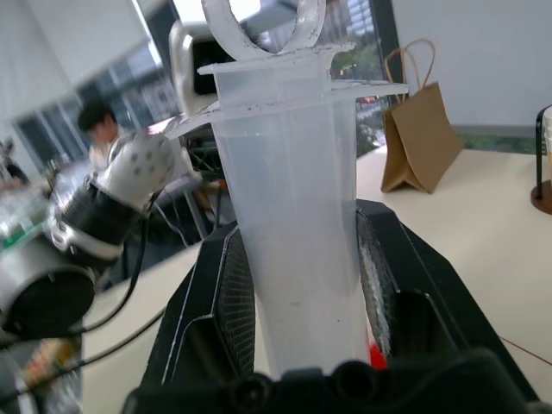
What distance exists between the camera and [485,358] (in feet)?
0.182

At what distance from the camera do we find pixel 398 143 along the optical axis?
1.940 feet

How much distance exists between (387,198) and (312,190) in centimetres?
57.1

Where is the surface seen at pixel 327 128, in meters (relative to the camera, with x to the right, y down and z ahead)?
(0.013, -0.018, 0.078)

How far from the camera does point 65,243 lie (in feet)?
0.925

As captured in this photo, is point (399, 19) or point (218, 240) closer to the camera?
point (218, 240)

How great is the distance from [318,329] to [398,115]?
0.569m

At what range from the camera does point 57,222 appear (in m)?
0.289

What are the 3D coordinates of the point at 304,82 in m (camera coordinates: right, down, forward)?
(0.007, -0.027, 0.074)

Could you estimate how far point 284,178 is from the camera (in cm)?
8.1

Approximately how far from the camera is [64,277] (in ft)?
0.910

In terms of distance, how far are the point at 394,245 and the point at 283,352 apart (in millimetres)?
52

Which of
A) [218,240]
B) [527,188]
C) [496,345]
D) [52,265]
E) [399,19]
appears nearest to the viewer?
[496,345]

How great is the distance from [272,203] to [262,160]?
0.036 feet

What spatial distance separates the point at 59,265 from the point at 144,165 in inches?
4.16

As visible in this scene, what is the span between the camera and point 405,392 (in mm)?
54

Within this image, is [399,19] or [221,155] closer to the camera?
[221,155]

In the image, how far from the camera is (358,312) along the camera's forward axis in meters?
0.101

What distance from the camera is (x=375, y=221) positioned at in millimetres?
81

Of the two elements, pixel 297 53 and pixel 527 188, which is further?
pixel 527 188

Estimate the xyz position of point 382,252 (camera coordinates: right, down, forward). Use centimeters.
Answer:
(2.3, 0.9, 6.9)

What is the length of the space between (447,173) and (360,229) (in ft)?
2.107

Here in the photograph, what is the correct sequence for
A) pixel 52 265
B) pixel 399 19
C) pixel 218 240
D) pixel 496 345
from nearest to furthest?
pixel 496 345 < pixel 218 240 < pixel 52 265 < pixel 399 19
